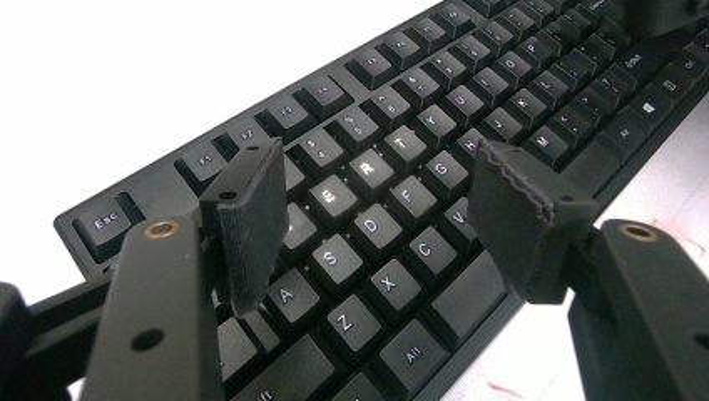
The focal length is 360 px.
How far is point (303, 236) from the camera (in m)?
0.125
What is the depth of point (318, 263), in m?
0.122
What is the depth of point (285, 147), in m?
0.144
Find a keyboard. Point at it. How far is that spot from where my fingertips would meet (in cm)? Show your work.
Where the fingertips would meet: at (370, 184), depth ≈ 10.8 cm
Keyboard: at (520, 72), depth ≈ 17.2 cm
Ahead = object depth − fingertip depth = 17.2 − 10.8 = 6.4 cm
Right of the fingertips ≈ 7.4 cm
Down from the fingertips ≈ -5.6 cm
Straight-line distance = √(ahead² + right² + down²) = √(6.4² + 7.4² + (-5.6)²) = 11.3 cm
